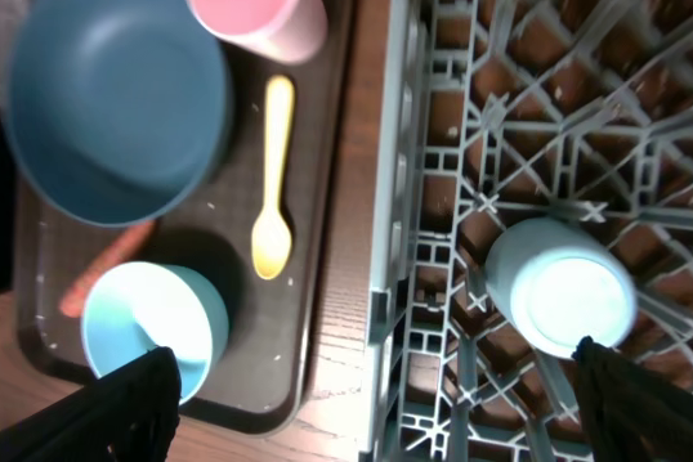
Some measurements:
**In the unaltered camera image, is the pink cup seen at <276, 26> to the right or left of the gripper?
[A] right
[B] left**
B

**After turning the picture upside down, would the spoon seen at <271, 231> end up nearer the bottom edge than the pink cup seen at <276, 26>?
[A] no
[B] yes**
A

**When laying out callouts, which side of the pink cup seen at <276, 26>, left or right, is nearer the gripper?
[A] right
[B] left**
A

